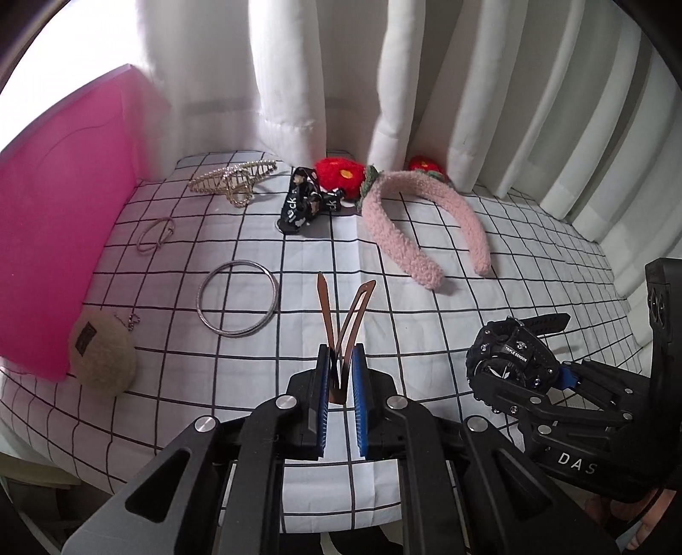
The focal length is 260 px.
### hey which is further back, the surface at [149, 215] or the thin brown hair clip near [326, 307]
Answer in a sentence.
Seen from the camera, of the surface at [149, 215] and the thin brown hair clip near [326, 307] the further one is the surface at [149, 215].

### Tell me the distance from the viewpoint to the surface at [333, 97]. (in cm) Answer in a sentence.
From the viewpoint of this photo, the surface at [333, 97] is 28.2cm away.

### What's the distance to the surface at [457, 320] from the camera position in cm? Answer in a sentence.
The estimated depth of the surface at [457, 320] from the camera is 21.3cm.

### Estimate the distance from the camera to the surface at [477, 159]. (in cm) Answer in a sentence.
The distance between the lens and the surface at [477, 159] is 28.1cm.

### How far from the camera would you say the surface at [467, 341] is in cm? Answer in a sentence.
The surface at [467, 341] appears at a camera distance of 20.3cm.

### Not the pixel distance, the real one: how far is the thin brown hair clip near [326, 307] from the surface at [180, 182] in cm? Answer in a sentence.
The direct distance between the thin brown hair clip near [326, 307] and the surface at [180, 182] works out to 27.7cm.

